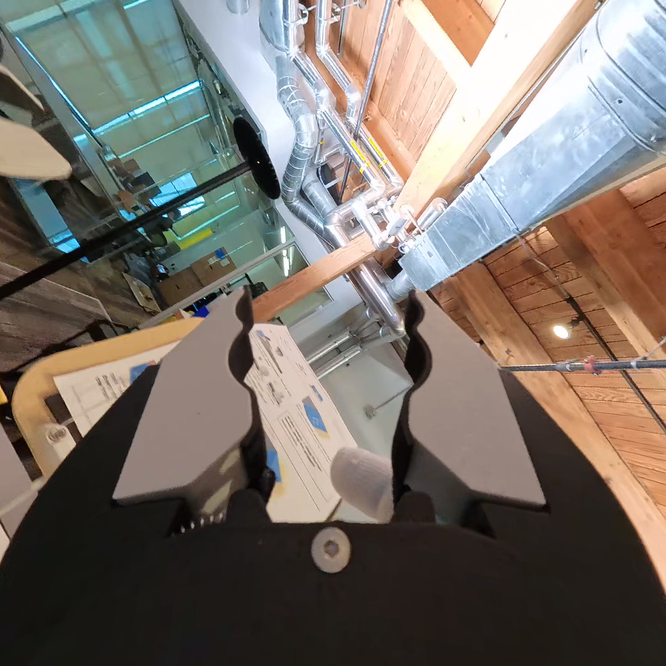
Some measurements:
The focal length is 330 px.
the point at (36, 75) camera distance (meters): 3.55
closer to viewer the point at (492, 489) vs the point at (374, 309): point at (492, 489)
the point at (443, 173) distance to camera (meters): 2.00
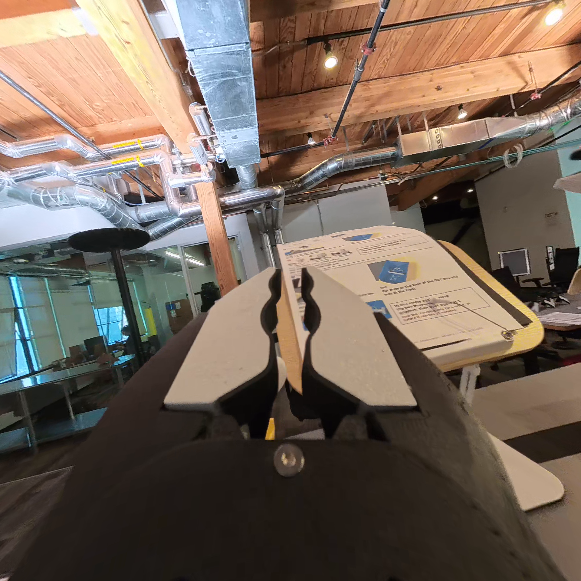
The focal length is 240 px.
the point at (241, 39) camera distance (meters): 1.17
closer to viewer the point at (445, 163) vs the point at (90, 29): point at (90, 29)
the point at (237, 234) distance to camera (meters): 3.92
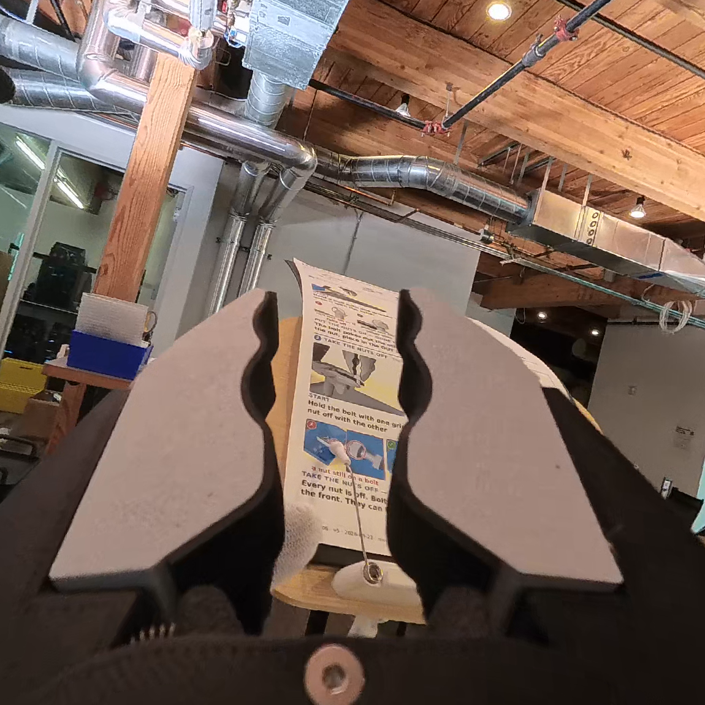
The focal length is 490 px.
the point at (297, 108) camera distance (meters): 3.80
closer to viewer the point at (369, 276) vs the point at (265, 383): point at (265, 383)
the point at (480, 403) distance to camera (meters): 0.09
